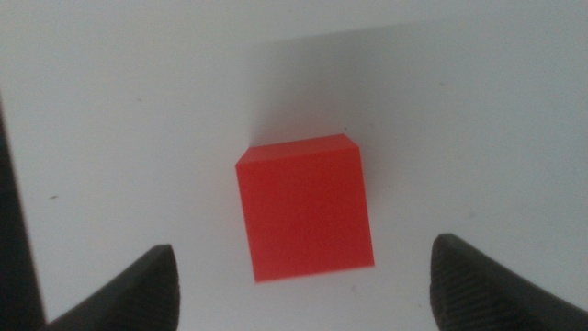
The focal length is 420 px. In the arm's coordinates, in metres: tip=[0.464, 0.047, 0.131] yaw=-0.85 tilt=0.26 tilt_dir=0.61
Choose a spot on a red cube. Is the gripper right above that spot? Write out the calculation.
Red cube: pixel (300, 176)
Where the gripper would land: (301, 233)
Error right in the image ≈ 0.001 m
Error up in the image ≈ 0.022 m
Image right, in the arm's axes = (cos(yaw), sin(yaw)) = (cos(-0.85), sin(-0.85)) = (0.660, -0.751)
Image up, in the arm's axes = (-sin(yaw), cos(yaw)) = (0.751, 0.660)
Move = error right × image right + error up × image up = 0.001 × (0.660, -0.751) + 0.022 × (0.751, 0.660) = (0.017, 0.014) m
Goal = tip + move = (0.464, 0.047) + (0.017, 0.014) = (0.481, 0.061) m
Length of the move = √(0.017² + 0.014²) = 0.022 m
Lined up (within 0.02 m)? 0.022 ≥ 0.02, so no
